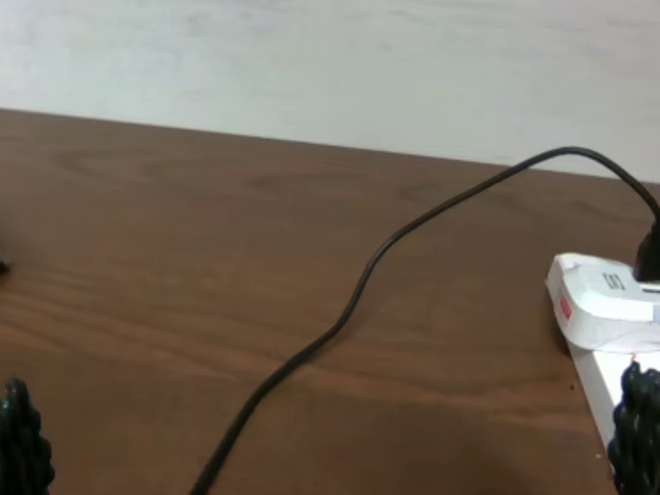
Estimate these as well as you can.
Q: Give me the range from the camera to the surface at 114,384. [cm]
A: 31.7cm
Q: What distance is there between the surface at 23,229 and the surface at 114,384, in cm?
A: 19.3cm
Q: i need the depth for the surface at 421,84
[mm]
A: 570mm
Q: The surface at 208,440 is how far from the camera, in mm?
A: 291mm
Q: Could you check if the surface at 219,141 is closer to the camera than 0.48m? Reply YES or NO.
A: NO
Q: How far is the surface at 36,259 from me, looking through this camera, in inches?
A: 16.1in
